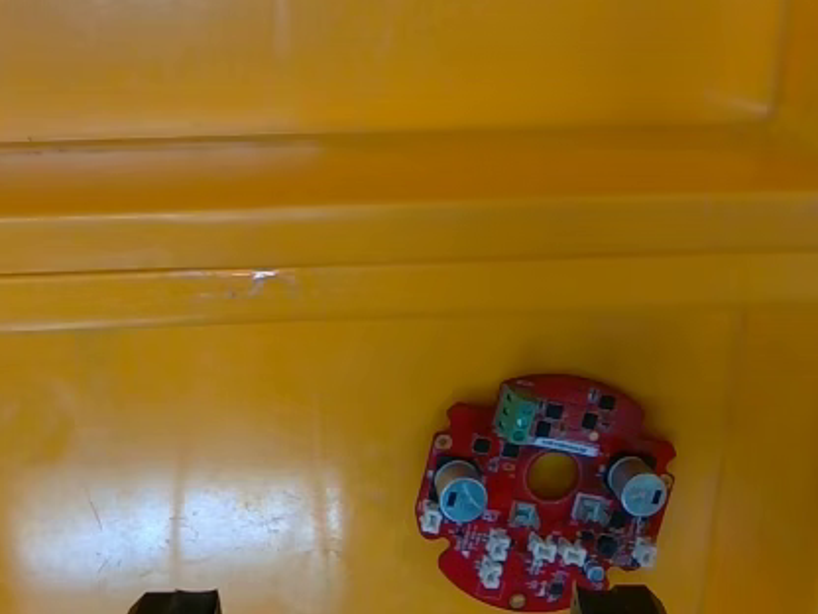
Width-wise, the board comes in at 8.9 cm.
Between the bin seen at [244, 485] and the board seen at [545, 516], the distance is 11.0 cm.
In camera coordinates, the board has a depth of 27.8 cm.
